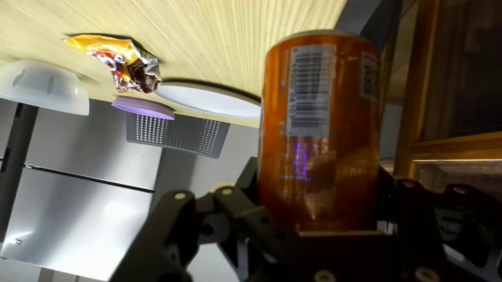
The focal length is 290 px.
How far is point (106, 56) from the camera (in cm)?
39.0
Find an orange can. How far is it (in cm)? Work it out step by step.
Location: (318, 154)
Opposite edges: (260, 130), (378, 134)
Apparent size = sqrt((378 - 260)**2 + (134 - 130)**2) = 118 px
Physical size ~ 5.2 cm
Depth = focal length * physical size / apparent size = 290 * 5.2 / 118 = 12.8 cm
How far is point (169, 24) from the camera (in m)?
0.31
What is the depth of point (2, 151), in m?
1.70
